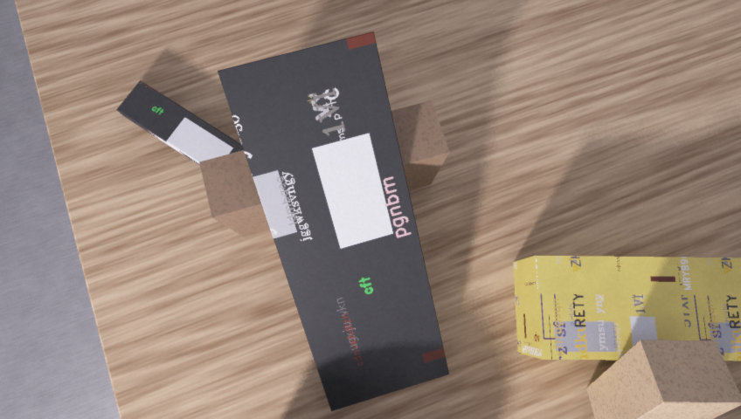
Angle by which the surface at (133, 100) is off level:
0 deg
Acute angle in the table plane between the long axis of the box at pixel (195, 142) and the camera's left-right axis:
33 deg
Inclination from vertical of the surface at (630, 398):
0 deg
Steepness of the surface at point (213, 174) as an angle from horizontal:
0 deg
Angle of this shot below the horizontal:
78 deg
